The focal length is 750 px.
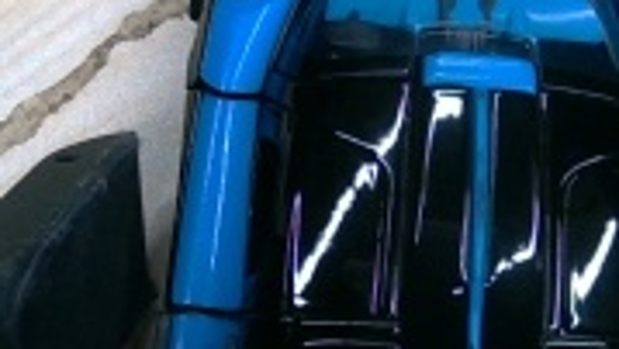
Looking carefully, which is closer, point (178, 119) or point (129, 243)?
point (129, 243)

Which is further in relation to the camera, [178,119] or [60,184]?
[178,119]

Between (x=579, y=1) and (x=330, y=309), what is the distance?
49mm

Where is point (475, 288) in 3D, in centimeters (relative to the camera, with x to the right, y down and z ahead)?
(1.5, 1.0, 6.8)

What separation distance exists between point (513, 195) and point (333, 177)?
0.017 meters

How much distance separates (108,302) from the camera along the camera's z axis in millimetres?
82

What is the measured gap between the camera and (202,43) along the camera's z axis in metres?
0.092

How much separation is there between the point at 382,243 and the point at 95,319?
3.1 cm

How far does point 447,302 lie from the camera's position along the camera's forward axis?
6.8 centimetres

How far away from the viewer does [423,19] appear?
8.8 centimetres

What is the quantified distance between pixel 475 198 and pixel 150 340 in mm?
46

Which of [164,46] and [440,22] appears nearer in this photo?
[440,22]

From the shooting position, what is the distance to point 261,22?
91 mm

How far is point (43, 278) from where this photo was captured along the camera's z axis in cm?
6.7

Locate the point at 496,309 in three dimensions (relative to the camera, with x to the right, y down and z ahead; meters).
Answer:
(0.017, 0.012, 0.067)

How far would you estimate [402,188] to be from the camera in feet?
0.232

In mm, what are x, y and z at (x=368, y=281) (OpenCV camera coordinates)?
(6, 10, 70)

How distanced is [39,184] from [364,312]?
0.117ft

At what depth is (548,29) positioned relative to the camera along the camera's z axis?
0.087 meters

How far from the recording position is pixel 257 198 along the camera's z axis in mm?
76
